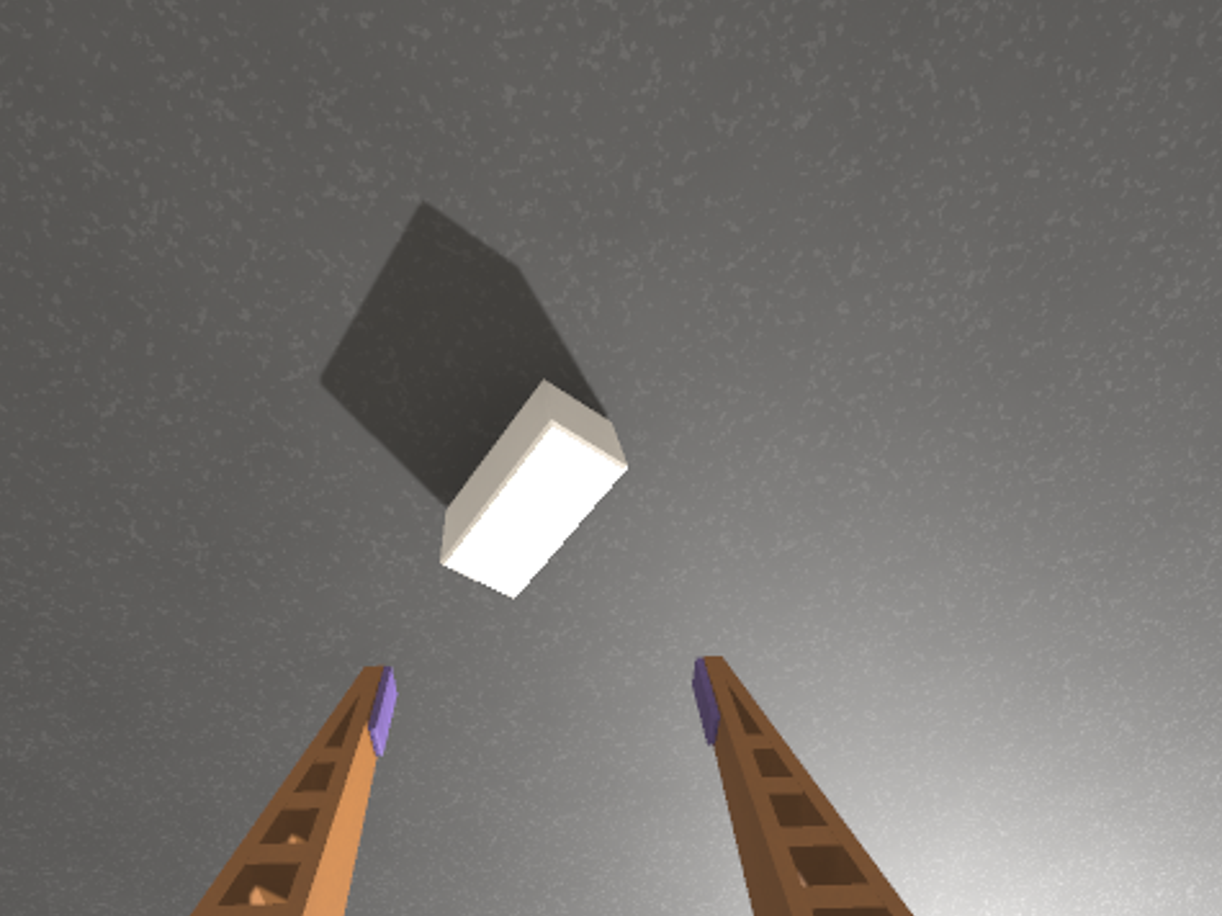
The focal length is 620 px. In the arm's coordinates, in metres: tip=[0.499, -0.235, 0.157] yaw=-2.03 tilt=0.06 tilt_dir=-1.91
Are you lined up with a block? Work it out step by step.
Block: pixel (531, 490)
Spot straight below the gripper: (525, 463)
Offset right in the image ≈ 0.001 m
Offset up in the image ≈ -0.011 m
Image right, in the arm's axes = (cos(yaw), sin(yaw)) = (cos(-2.03), sin(-2.03)) = (-0.443, -0.896)
Image up, in the arm's axes = (-sin(yaw), cos(yaw)) = (0.896, -0.443)
Move = offset right × image right + offset up × image up = 0.001 × (-0.443, -0.896) + (-0.011) × (0.896, -0.443) = (-0.010, 0.004) m
New position = tip + move = (0.499, -0.235) + (-0.010, 0.004) = (0.489, -0.231) m
Distance to move = √((-0.010)² + 0.004²) = 0.011 m
Lined up (within 0.02 m)? 0.011 < 0.02, so yes
